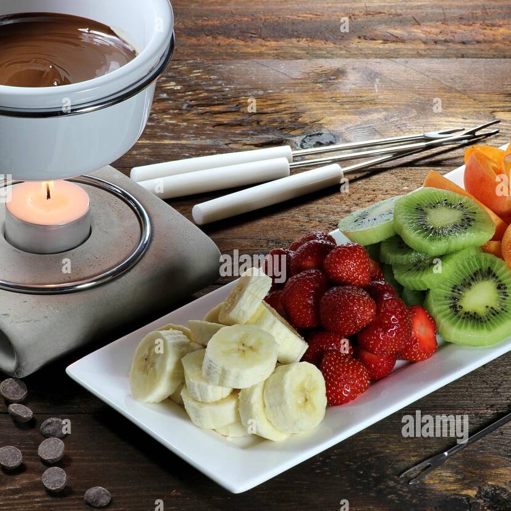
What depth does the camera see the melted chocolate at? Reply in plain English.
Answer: Roughly 67.1 centimeters.
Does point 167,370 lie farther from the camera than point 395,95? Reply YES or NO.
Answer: NO.
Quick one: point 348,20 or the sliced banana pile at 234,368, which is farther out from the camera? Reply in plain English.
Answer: The more distant is point 348,20.
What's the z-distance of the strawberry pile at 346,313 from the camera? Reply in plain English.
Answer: The camera is 65.1 centimeters from the strawberry pile at 346,313.
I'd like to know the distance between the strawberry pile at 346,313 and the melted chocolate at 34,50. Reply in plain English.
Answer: Around 18.5 centimeters.
